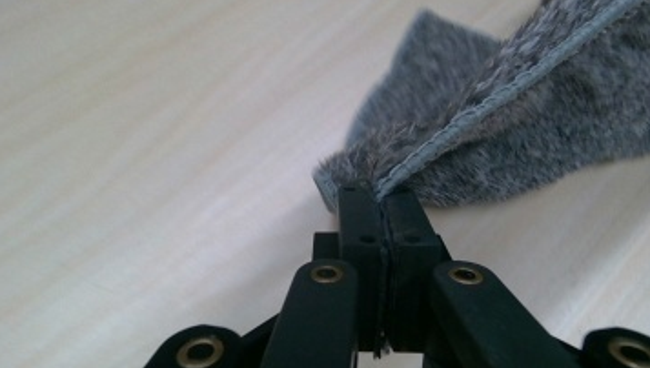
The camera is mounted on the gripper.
camera-to-surface at (443, 305) distance (mm) = 66
nearer of the surface at (97, 332) and the surface at (368, 39) = surface at (97, 332)
the surface at (359, 99) depth from viewpoint (mm) = 244
the surface at (528, 285) camera distance (mm) = 185
